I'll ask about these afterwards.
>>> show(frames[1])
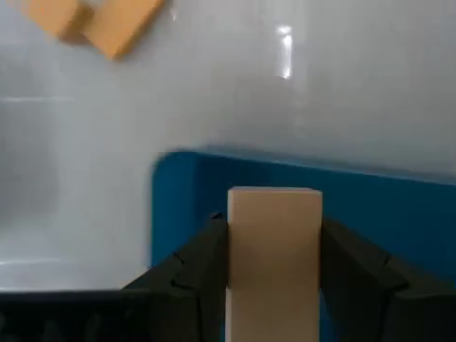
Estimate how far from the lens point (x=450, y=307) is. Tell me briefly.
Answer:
Around 4.2 cm.
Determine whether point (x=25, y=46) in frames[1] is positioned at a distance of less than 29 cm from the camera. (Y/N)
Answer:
Y
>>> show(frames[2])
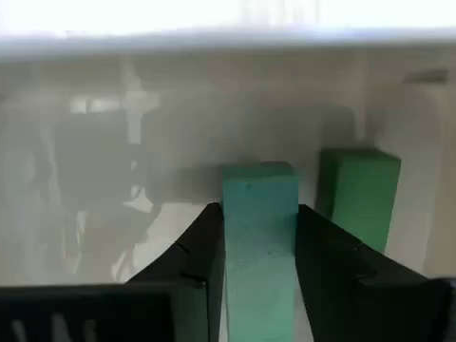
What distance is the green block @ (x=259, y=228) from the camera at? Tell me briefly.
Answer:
9.9 cm, roughly.
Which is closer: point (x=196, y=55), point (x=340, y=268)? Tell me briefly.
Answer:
Looks like point (x=340, y=268).
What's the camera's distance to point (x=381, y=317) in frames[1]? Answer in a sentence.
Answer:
Point (x=381, y=317) in frames[1] sits about 6.0 cm away.
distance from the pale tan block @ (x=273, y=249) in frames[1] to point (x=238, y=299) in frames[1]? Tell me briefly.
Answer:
Somewhere around 2.0 cm.
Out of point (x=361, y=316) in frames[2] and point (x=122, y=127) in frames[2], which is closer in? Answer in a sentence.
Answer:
Point (x=361, y=316) in frames[2] is closer to the camera.
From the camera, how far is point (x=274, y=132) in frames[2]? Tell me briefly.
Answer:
Looks like 12.0 cm.
